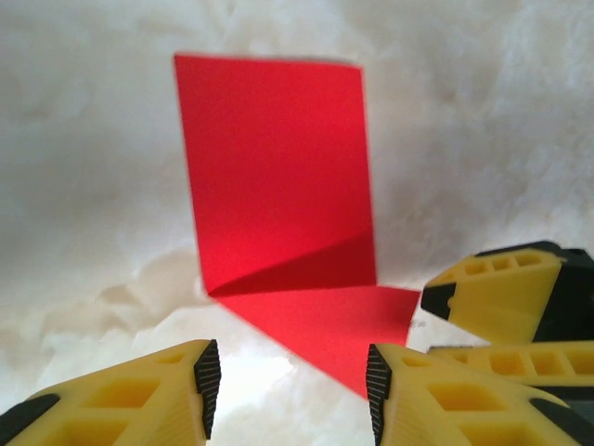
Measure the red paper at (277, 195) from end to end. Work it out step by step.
Real span: about 10.9 cm
Opposite edges: (267, 60), (284, 289)
Span in pixels = sqrt((284 - 267)^2 + (289 - 60)^2) = 230 px
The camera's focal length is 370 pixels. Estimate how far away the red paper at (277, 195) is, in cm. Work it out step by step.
Depth = focal length * real span / span in pixels = 370 * 10.9 / 230 = 17.5 cm
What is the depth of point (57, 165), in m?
0.127
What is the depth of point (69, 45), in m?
0.128
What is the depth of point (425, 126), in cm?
23.2
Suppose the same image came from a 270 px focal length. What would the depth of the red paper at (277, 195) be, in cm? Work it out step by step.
Depth = focal length * real span / span in pixels = 270 * 10.9 / 230 = 12.8 cm
